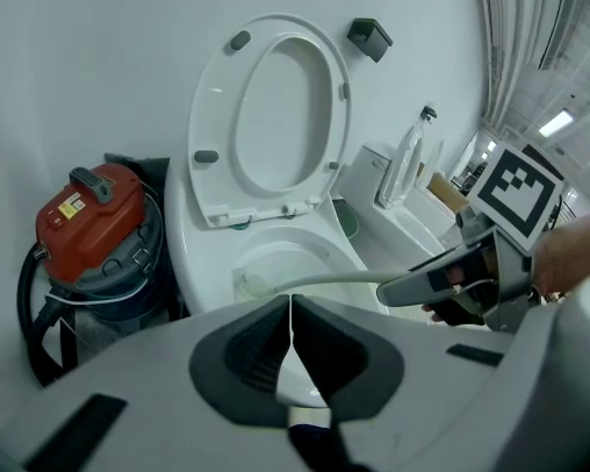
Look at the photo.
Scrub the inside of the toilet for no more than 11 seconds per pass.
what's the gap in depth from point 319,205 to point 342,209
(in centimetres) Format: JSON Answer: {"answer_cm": 39.7}
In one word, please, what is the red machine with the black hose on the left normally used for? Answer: Vacuuming
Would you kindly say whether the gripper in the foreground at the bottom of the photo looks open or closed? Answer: The foreground gripper looks closed, with its fingertips together.
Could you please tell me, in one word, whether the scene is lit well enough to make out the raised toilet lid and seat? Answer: Yes
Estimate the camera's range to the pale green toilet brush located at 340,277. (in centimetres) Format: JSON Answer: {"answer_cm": 22.6}
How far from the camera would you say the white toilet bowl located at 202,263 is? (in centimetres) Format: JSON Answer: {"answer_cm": 28.4}
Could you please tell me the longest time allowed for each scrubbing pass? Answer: Each scrubbing pass may last at most 11 seconds.
